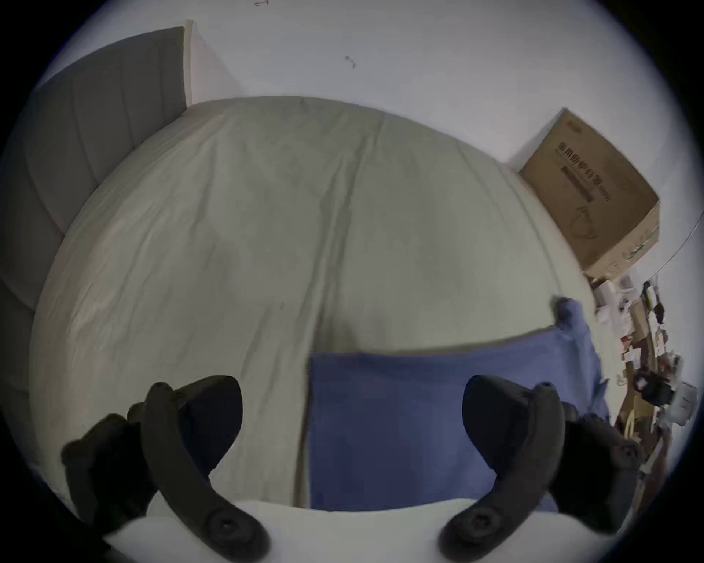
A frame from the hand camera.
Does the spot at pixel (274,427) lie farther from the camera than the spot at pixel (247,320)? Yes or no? No.
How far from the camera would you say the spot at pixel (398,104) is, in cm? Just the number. 56.8
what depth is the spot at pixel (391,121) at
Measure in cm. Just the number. 51.6
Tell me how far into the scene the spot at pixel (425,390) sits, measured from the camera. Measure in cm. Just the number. 16.0
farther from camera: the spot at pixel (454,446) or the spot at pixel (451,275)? spot at pixel (451,275)
